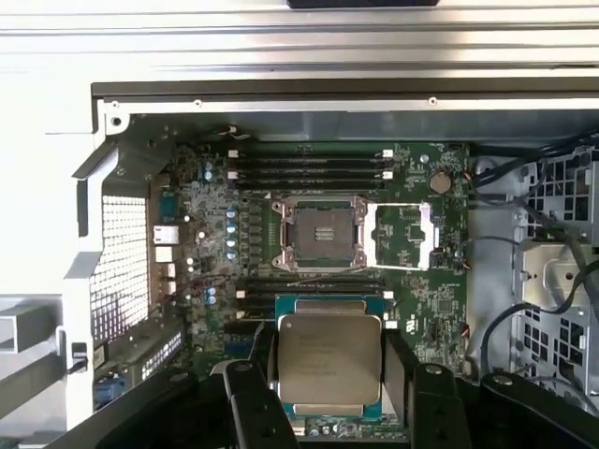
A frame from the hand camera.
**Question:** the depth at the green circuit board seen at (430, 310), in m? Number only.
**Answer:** 0.373

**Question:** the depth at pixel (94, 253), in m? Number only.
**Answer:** 0.237

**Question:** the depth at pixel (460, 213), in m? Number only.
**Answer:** 0.367

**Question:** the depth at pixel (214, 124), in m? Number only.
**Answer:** 0.309

